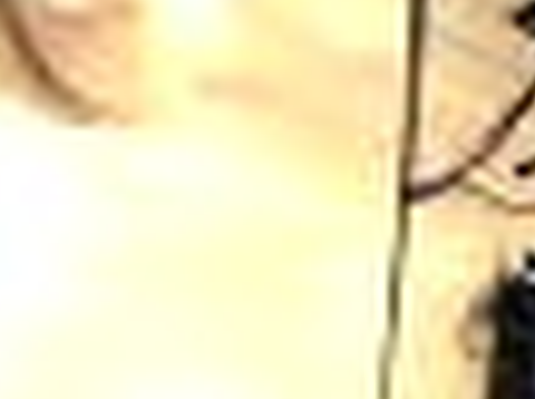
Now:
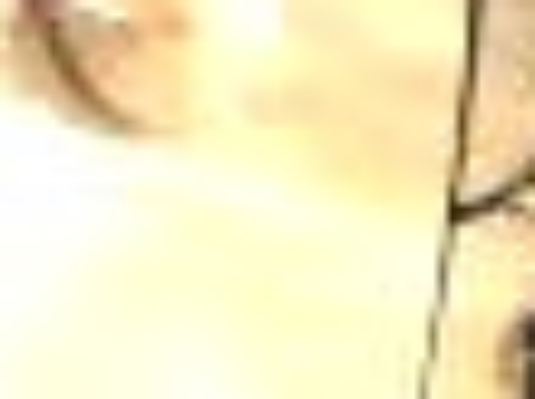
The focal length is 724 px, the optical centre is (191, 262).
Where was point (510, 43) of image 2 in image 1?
[454, 30]
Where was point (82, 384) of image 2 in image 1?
[59, 357]
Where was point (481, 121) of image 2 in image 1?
[429, 106]
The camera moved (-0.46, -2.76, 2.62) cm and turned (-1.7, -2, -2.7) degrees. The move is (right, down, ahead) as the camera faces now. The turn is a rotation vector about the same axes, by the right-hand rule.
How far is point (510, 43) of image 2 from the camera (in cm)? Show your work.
In image 1: (454, 30)
Lens distortion: too large to triangulate
Depth by eye ≈ 67.5 cm
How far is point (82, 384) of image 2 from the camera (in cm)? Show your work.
In image 1: (59, 357)
Lens distortion: small
With the camera's turn undone = (59, 357) rotated by (1.7, 2, 2.7) degrees = (82, 329)
Shift in y = 329 − 384 = -55 px
Pixels from centre = 329 − 262 = 67 px
Depth = (focal length × move down − pixels from centre × move ahead) / shift = (724 × (-2.76) − 67 × 2.62) / (-55) = (-1998.24 − 175.54) / (-55) = -2173.78 / (-55) = 39.5 cm
